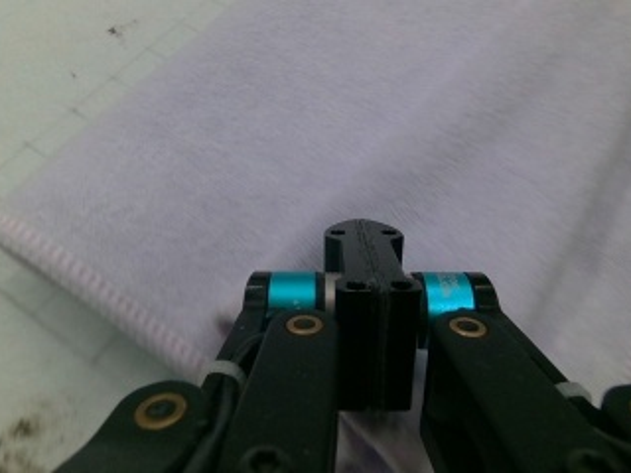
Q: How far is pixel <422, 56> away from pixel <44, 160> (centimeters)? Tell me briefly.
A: As the crow flies, pixel <422, 56> to pixel <44, 160> is 14.9 cm.
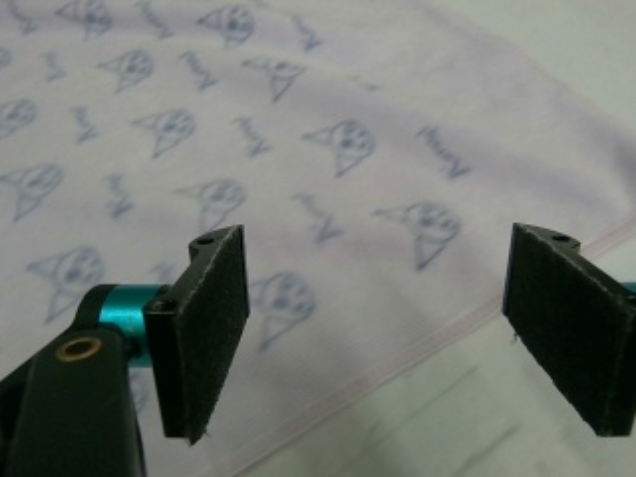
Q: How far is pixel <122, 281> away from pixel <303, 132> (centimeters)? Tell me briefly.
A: As the crow flies, pixel <122, 281> to pixel <303, 132> is 9.5 cm.
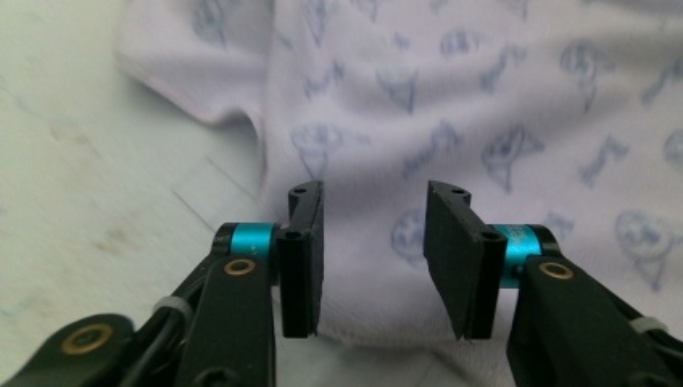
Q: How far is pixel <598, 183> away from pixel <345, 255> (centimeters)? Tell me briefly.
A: As the crow flies, pixel <598, 183> to pixel <345, 255> is 9.2 cm.
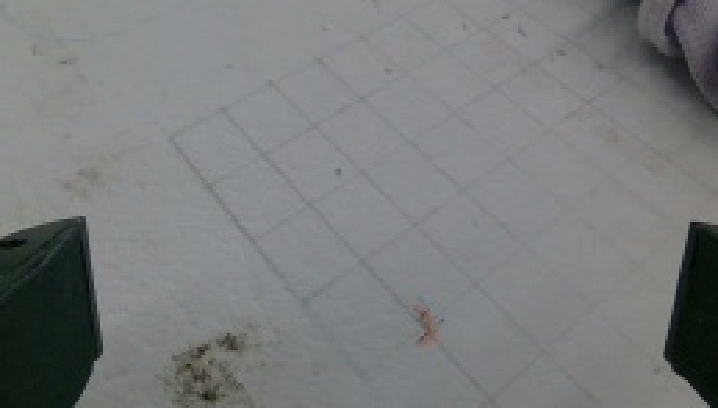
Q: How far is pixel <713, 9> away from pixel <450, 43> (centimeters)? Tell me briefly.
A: As the crow flies, pixel <713, 9> to pixel <450, 43> is 8.3 cm.
